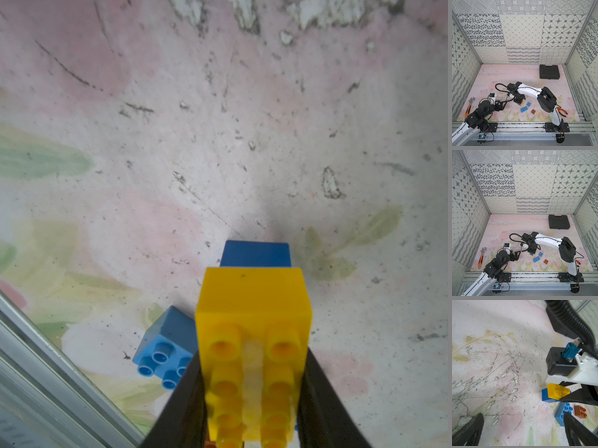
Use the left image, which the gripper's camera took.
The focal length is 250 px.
Can you confirm the jaws are lined up with the square dark-blue brick at 256,254 to within 0.045 m? True or false? Answer: true
What 3D move, in the hand's own frame, puts the fingertips on the long yellow studded plastic brick at 253,298? Use meters. Answer: 0.001 m to the right, 0.035 m up and 0.006 m back, relative to the hand.
What advance is still needed to bring the fingertips level with the square dark-blue brick at 256,254? Use meters. Answer: Roughly 0.038 m ahead of the tips.
